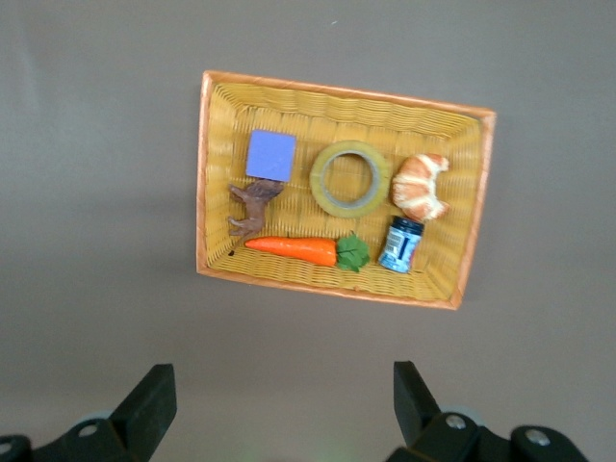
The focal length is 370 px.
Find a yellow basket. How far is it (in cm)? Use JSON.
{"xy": [402, 125], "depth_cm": 53.5}
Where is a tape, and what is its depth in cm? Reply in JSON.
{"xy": [360, 207], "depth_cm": 54.8}
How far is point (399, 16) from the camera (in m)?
0.522
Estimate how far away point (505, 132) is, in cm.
54.9
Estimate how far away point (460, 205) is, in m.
0.541
